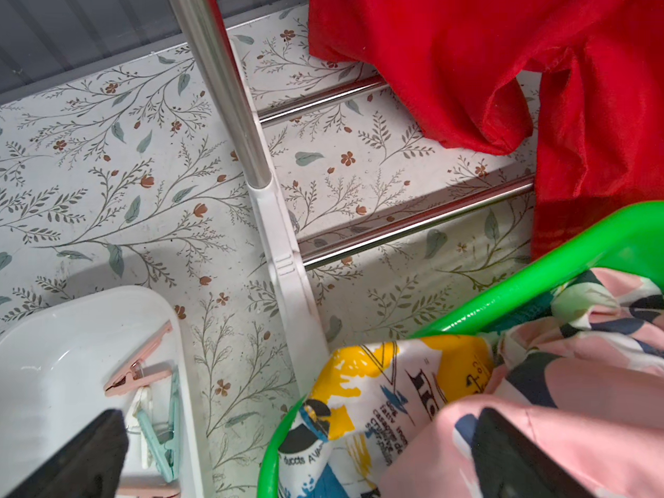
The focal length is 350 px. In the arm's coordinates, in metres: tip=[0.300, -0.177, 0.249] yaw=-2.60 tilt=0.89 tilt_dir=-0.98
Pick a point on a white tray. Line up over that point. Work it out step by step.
White tray: pixel (39, 381)
Going straight down, the gripper lands at: (310, 411)
Gap right in the picture ~ -0.247 m
Gap up in the picture ~ 0.020 m
Picture right, in the arm's axes = (cos(yaw), sin(yaw)) = (cos(-2.60), sin(-2.60)) = (-0.857, -0.516)
Picture up, in the arm's axes = (-sin(yaw), cos(yaw)) = (0.516, -0.857)
Move = gap right * picture right + gap up * picture up = -0.247 * (-0.857, -0.516) + 0.020 * (0.516, -0.857) = (0.222, 0.110) m
New position = tip + move = (0.300, -0.177) + (0.222, 0.110) = (0.522, -0.067) m
Length of the move = sqrt(0.222**2 + 0.110**2) = 0.248 m
Lined up already (within 0.02 m)? 0.248 >= 0.02, so no
